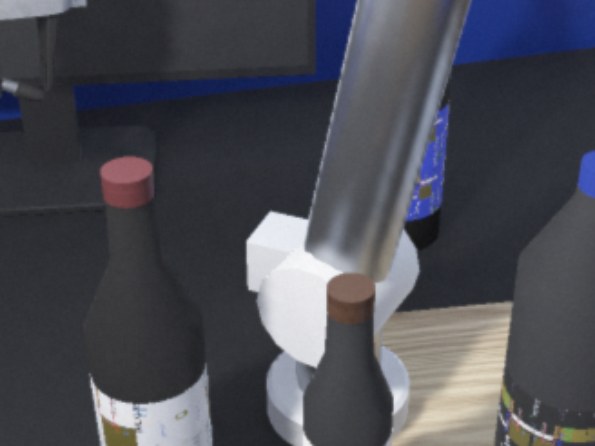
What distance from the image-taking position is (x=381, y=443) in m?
0.700

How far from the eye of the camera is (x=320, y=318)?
0.783 metres

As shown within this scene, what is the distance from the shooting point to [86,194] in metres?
1.159

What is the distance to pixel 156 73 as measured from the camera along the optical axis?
1156 mm

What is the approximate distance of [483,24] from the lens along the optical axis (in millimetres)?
1422

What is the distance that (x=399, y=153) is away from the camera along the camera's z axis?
0.705m

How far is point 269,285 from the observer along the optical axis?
2.604ft

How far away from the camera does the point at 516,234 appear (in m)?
1.107
